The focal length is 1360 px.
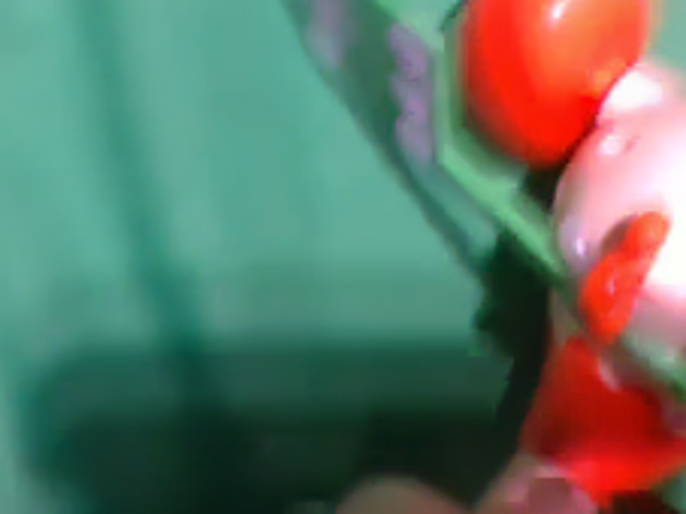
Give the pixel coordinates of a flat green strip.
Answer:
(394, 104)

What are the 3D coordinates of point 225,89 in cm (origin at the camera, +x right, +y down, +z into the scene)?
(-2.4, -3.4, 27.3)

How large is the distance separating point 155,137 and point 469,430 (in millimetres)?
89

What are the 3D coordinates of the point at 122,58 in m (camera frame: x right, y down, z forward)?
(-0.044, -0.039, 0.268)

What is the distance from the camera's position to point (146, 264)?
0.893 feet

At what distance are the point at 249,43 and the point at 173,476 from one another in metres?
0.09

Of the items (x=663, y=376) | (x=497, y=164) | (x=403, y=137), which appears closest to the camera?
(x=663, y=376)

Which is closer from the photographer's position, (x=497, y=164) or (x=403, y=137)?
(x=497, y=164)

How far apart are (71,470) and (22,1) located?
94mm

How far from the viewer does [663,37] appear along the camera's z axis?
0.945ft

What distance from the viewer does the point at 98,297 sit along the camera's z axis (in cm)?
27.1

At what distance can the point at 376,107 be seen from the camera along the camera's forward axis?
0.880 ft

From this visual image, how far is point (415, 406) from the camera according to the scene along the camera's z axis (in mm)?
284

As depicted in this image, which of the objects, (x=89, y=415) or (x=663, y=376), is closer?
(x=663, y=376)

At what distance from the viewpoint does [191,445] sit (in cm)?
27.6

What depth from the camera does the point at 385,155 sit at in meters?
0.28

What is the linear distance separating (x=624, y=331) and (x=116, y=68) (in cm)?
11.5

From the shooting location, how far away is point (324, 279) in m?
0.28
